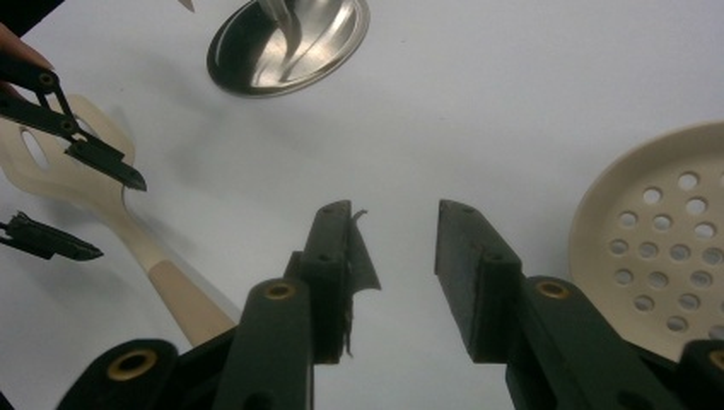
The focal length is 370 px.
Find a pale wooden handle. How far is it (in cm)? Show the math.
Pixel: (204, 322)
Edges: (175, 315), (200, 289)
Size in the image = √((200 - 175)² + (315 - 289)²) = 36 px
Actual size ≈ 2.0 cm
Distance = focal length × actual size / size in the image = 370 × 2.0 / 36 = 20.6 cm
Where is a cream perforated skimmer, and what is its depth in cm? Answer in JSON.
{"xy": [648, 231], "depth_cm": 15.6}
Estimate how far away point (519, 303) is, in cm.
7.0
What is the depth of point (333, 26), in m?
0.300
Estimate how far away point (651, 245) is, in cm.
15.7
